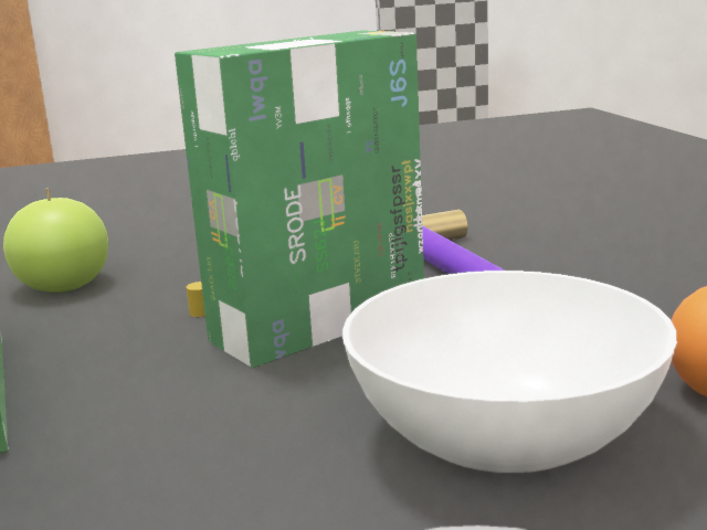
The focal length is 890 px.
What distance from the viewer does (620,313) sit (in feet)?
1.666

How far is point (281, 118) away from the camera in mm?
559

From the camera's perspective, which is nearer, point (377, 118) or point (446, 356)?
point (446, 356)

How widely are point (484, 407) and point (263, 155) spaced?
23.8 centimetres

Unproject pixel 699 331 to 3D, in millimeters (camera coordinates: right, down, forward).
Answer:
(190, 37, 490)

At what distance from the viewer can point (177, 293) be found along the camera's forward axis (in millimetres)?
736

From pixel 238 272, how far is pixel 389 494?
0.631 feet

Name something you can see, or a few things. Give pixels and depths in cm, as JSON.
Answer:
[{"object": "box", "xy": [301, 183], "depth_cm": 58.0}, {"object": "bowl", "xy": [509, 358], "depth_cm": 54.1}]

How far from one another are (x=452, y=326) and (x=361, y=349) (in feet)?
0.253

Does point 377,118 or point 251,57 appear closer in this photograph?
point 251,57

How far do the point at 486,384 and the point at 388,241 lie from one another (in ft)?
0.482

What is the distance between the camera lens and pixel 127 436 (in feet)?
1.683

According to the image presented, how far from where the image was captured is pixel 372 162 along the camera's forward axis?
613mm

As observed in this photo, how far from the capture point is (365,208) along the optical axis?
617 mm

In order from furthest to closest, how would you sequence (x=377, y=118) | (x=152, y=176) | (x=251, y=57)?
(x=152, y=176) → (x=377, y=118) → (x=251, y=57)

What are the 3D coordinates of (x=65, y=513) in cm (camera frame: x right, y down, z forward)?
(-14.2, 12.3, 44.3)

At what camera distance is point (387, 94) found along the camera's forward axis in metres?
0.607

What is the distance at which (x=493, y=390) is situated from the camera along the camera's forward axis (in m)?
0.530
